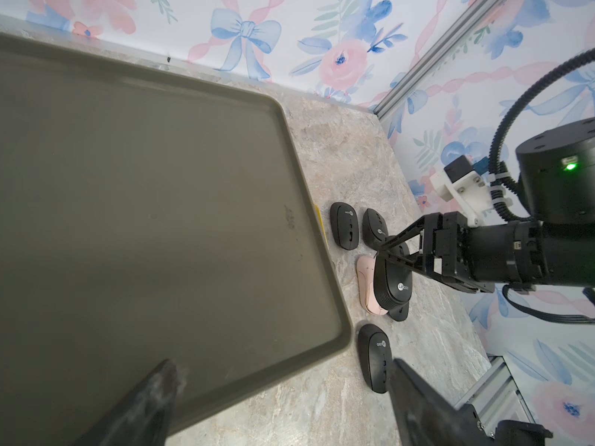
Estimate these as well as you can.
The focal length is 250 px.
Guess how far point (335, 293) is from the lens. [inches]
Approximately 7 inches.
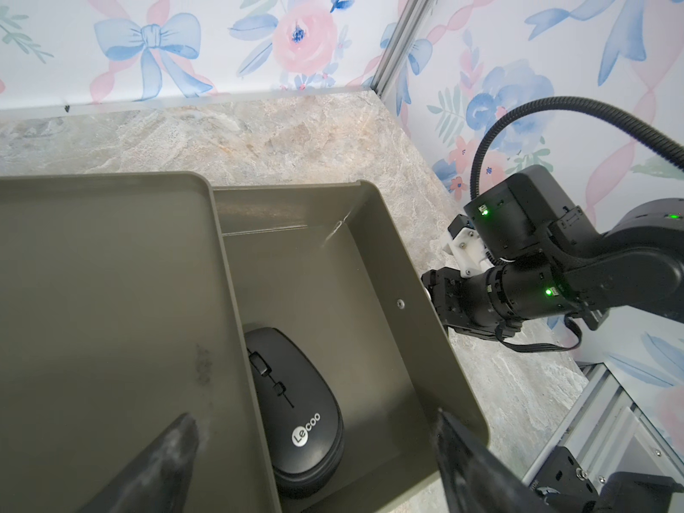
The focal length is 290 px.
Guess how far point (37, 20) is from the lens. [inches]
Approximately 13 inches.
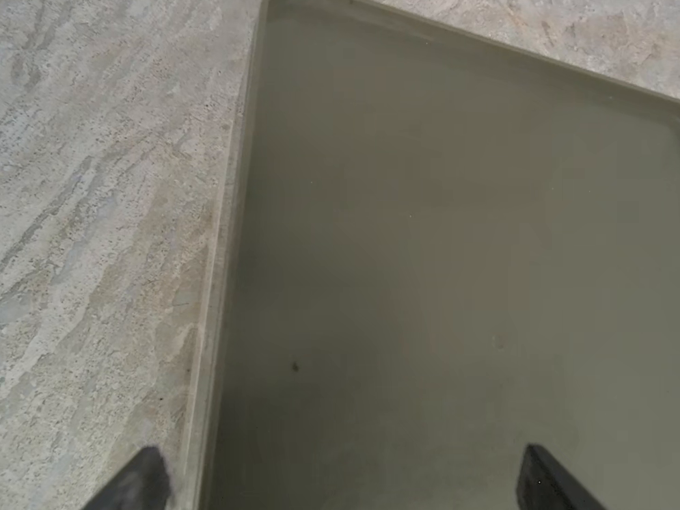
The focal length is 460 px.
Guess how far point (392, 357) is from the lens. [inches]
Approximately 5 inches.
